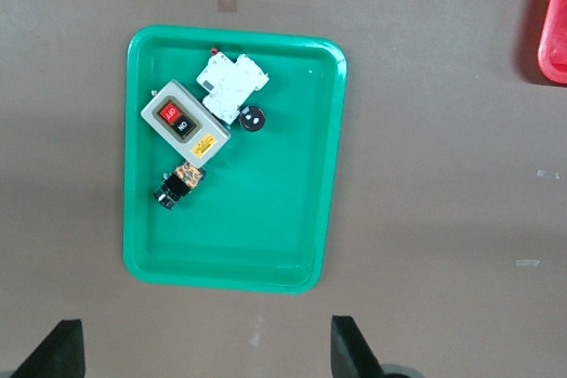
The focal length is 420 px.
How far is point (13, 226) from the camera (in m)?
0.582
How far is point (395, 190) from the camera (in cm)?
55.9
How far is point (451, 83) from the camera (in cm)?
52.7
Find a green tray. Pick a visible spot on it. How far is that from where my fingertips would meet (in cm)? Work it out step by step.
Where the fingertips would meet: pixel (209, 325), depth ≈ 16.4 cm
Green tray: pixel (298, 216), depth ≈ 56.8 cm
Forward = object depth - fingertip depth = 56.8 - 16.4 = 40.4 cm
Right of the fingertips ≈ 9.4 cm
Down from the fingertips ≈ 0.4 cm
Distance = sqrt(forward^2 + right^2 + down^2) = sqrt(40.4^2 + 9.4^2 + 0.4^2) = 41.5 cm
